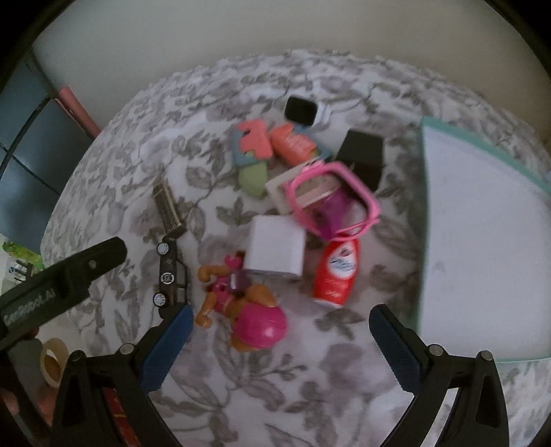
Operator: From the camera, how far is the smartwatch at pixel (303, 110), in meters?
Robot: 0.193 m
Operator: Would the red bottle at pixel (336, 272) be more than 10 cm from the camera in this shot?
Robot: yes
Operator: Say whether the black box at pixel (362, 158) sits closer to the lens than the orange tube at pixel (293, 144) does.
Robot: yes
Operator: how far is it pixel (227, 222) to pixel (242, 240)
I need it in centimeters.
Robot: 2.6 cm
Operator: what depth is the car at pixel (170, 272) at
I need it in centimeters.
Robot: 15.7 cm
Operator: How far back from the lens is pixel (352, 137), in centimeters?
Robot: 17.2 cm
